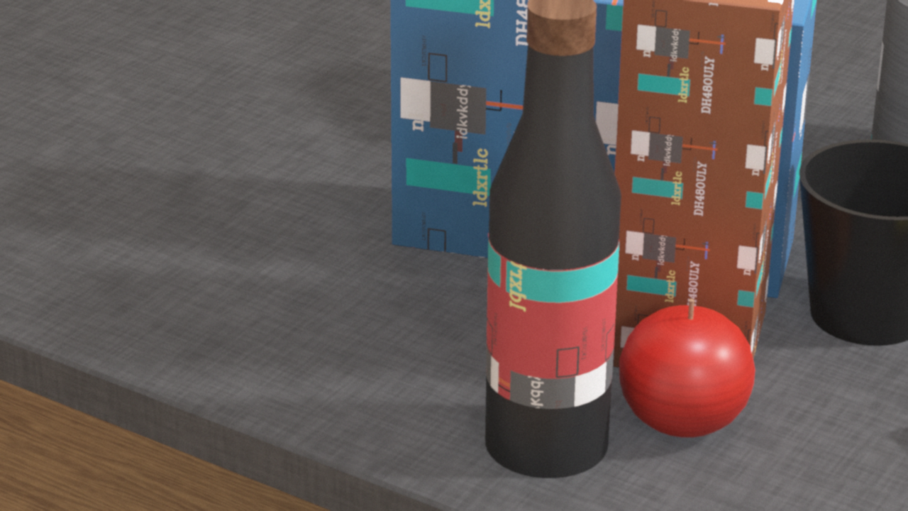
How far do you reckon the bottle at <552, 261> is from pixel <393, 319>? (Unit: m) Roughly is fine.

0.20 m.

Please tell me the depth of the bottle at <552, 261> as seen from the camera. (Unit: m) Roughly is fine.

1.01 m.

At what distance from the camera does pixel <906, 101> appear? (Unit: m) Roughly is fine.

1.29 m.

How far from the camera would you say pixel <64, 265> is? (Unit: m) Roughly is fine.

1.24 m.

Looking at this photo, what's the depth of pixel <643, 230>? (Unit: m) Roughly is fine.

1.11 m.

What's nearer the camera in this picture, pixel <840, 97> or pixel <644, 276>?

Pixel <644, 276>.

